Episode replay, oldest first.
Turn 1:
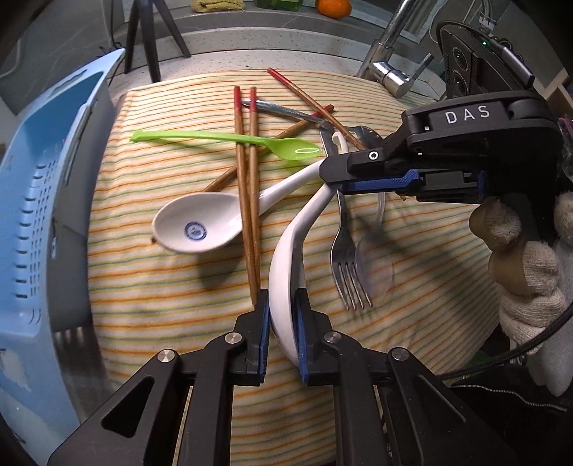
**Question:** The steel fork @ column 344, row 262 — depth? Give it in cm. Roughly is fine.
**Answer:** I'd say 16 cm.

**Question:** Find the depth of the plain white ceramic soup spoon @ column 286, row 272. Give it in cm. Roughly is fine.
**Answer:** 11 cm.

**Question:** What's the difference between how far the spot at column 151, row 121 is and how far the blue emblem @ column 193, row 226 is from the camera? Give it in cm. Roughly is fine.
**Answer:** Just about 3 cm.

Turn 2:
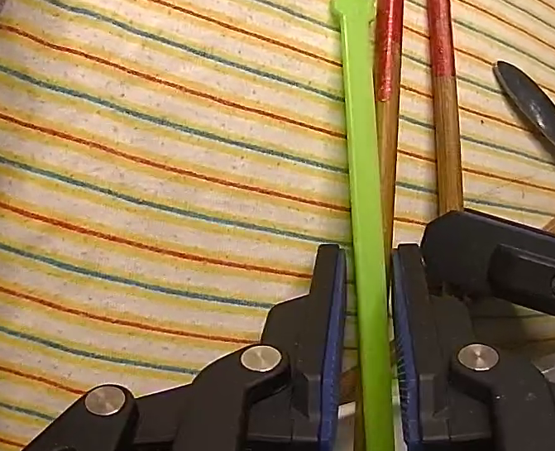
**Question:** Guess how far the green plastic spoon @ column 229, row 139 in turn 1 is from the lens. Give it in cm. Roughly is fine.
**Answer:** It's about 16 cm away.

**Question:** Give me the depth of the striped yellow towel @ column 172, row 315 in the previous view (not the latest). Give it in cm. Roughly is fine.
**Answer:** It's about 12 cm away.

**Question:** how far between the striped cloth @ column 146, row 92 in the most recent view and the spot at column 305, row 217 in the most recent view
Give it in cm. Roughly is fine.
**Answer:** About 5 cm, straight-line.

